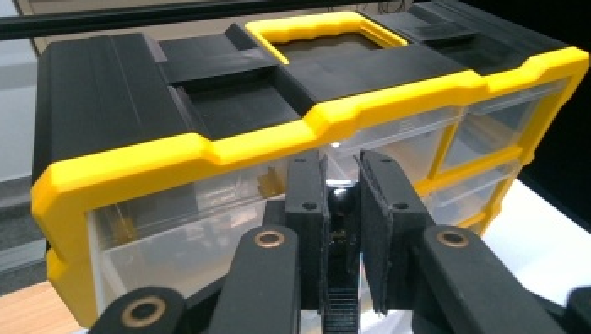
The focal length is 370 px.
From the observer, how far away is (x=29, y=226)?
130.3 centimetres

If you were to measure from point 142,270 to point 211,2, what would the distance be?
3.146 ft

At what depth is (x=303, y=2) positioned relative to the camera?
1.056 meters

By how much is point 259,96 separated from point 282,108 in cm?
1.9

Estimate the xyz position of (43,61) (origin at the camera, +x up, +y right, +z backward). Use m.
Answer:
(0.066, -0.157, -0.229)

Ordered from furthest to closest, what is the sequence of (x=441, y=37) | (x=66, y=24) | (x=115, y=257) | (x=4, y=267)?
1. (x=4, y=267)
2. (x=66, y=24)
3. (x=441, y=37)
4. (x=115, y=257)

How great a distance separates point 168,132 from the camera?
173 mm

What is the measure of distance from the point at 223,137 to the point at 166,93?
0.043 meters

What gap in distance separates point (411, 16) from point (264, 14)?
78.5 centimetres

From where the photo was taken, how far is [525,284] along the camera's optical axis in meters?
0.485

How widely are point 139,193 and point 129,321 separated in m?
0.115

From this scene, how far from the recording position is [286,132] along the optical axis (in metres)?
0.192

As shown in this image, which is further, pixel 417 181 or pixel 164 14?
pixel 164 14

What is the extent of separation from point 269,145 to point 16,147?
1.505 metres

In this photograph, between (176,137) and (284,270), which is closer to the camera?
(284,270)

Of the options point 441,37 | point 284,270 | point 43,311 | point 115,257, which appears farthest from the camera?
point 43,311

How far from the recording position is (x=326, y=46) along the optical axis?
0.300 metres

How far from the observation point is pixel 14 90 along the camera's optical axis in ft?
3.948

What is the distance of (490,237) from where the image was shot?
54.4 cm

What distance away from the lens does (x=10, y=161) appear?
1345 millimetres

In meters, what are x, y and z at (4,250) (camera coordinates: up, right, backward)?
(-0.280, -0.976, -1.243)

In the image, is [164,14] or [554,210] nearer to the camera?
[554,210]

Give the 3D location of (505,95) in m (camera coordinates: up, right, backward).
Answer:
(0.053, 0.154, -0.264)
